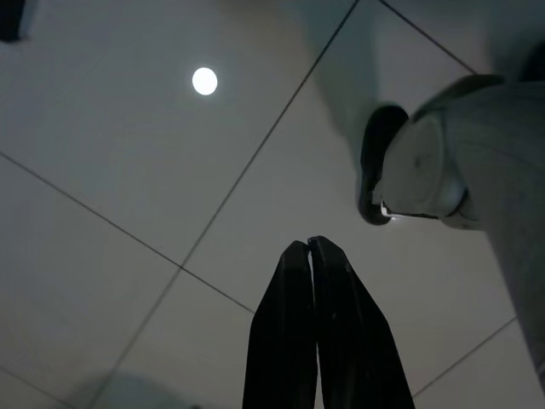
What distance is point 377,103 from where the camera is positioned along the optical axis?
1.833 feet

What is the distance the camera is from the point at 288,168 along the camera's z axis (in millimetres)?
618

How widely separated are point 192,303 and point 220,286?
0.286ft

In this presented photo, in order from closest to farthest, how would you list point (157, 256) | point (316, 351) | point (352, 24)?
point (316, 351) → point (352, 24) → point (157, 256)

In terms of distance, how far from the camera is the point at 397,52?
53.6 centimetres

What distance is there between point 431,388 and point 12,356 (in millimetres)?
1073

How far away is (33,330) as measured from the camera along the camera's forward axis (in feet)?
2.918

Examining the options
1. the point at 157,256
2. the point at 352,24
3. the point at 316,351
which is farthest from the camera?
the point at 157,256

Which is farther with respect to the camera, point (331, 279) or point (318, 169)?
point (318, 169)

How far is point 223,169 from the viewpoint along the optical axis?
63.3cm

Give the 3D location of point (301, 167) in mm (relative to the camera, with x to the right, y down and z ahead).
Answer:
(40, -64, 614)

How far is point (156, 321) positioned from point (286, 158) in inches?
19.90

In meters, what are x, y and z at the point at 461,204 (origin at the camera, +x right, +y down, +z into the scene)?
(0.120, 0.000, 0.226)

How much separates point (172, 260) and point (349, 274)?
703 millimetres

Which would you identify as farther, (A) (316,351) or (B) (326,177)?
(B) (326,177)

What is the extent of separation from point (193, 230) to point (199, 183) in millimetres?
103

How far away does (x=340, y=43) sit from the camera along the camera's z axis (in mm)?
534

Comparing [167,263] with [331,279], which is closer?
[331,279]

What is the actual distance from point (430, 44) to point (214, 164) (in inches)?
15.89

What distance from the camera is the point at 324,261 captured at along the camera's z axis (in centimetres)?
8.2

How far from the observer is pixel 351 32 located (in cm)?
52.7

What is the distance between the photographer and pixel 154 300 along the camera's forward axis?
78.0 centimetres

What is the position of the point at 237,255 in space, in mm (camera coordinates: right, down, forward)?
(-83, 104, 698)
